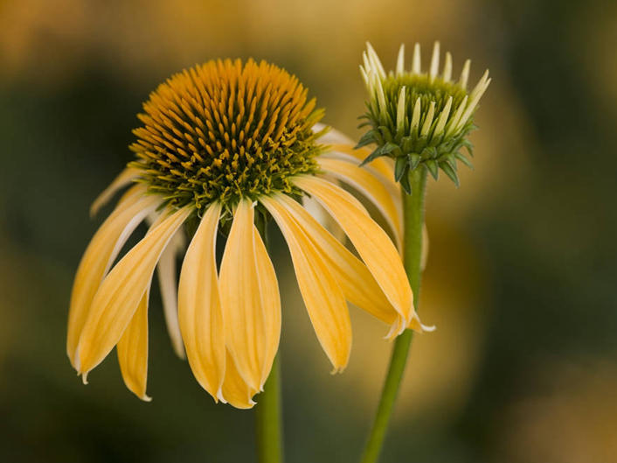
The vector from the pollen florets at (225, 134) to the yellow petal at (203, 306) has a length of 4 centimetres.
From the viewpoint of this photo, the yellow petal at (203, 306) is 17 centimetres away.
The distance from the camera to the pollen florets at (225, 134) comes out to 19 centimetres.
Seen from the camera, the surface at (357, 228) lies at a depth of 18 centimetres.
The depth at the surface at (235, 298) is 17 centimetres.
